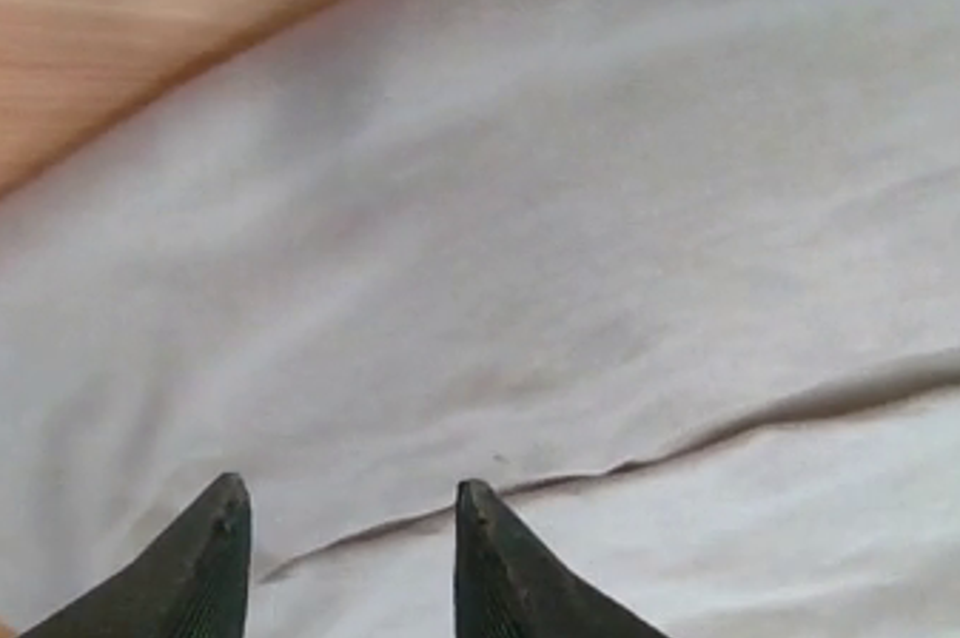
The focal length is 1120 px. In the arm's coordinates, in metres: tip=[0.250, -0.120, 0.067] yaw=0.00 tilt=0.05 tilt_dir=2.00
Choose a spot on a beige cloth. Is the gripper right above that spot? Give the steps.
Beige cloth: at (696, 192)
Where the gripper would land: (361, 209)
Error right in the image ≈ 0.056 m
Error up in the image ≈ 0.006 m
Image right, in the arm's axes = (cos(yaw), sin(yaw)) = (cos(0.00), sin(0.00)) = (1.000, 0.000)
Image up, in the arm's axes = (-sin(yaw), cos(yaw)) = (0.000, 1.000)
Move = error right · image right + error up · image up = 0.056 · (1.000, 0.000) + 0.006 · (0.000, 1.000) = (0.056, 0.006) m
Target = tip + move = (0.250, -0.120) + (0.056, 0.006) = (0.306, -0.114) m
Length of the move = √(0.056² + 0.006²) = 0.056 m
Lined up (within 0.02 m)? 0.056 ≥ 0.02, so no
